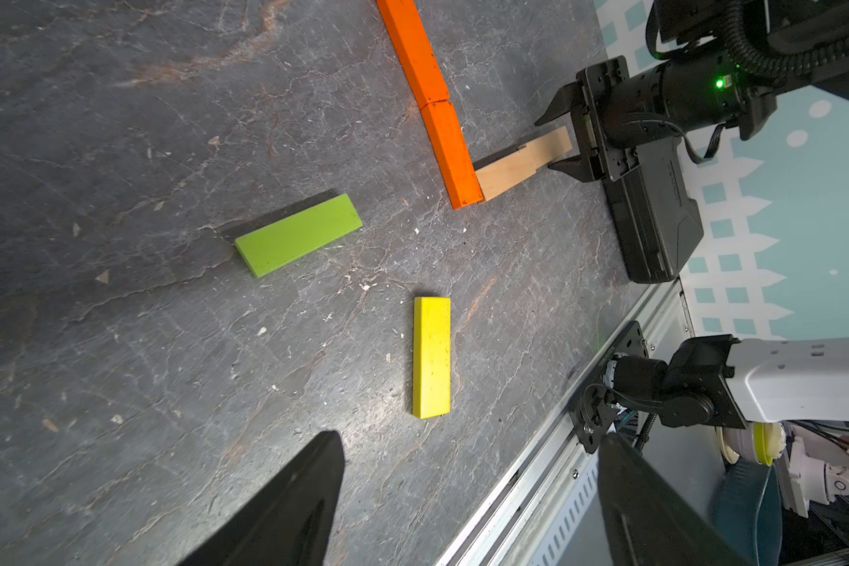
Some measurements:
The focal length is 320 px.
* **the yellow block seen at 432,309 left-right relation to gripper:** Left.
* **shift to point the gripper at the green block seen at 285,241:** Left by 11cm, up by 1cm.
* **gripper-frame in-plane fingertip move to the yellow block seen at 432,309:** Left by 3cm, down by 6cm.
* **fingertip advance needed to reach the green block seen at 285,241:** 13cm.
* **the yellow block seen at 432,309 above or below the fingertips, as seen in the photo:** Above.
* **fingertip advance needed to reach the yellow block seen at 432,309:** 16cm.
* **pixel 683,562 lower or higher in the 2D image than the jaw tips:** Lower.
